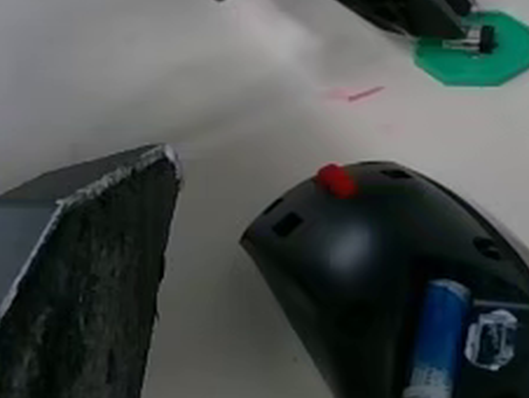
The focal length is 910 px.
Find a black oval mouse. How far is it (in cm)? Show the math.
Location: (349, 246)
Edges: (323, 377), (521, 262)
Span in the image = √((521 - 323)² + (377 - 262)²) = 229 px
True span ≈ 5.8 cm
Depth = focal length × true span / span in the image = 910 × 5.8 / 229 = 23.0 cm
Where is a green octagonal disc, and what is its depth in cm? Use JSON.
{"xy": [455, 66], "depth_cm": 33.7}
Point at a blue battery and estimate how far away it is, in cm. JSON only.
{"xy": [443, 312], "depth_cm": 22.3}
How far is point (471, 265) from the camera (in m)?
0.234
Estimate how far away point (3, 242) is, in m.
0.069
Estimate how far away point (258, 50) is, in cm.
36.2
